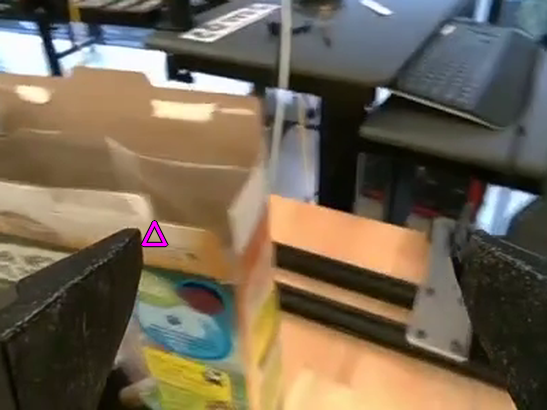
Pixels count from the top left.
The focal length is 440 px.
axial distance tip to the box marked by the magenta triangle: 31 mm
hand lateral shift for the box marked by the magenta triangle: 42 mm to the left
